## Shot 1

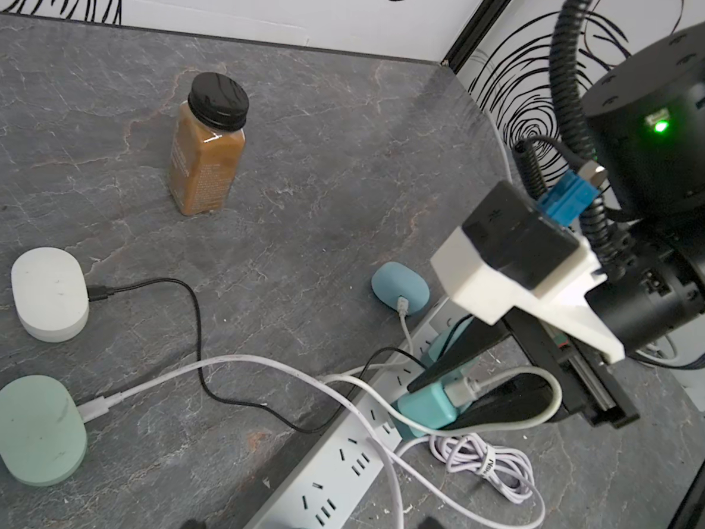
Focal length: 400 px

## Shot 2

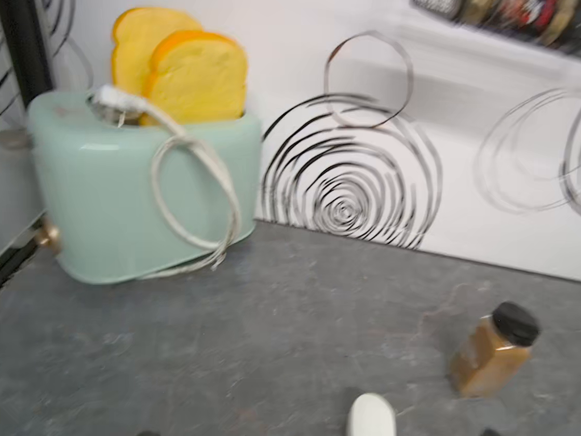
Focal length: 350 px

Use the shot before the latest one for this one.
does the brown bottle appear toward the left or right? left
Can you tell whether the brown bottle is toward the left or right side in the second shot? right
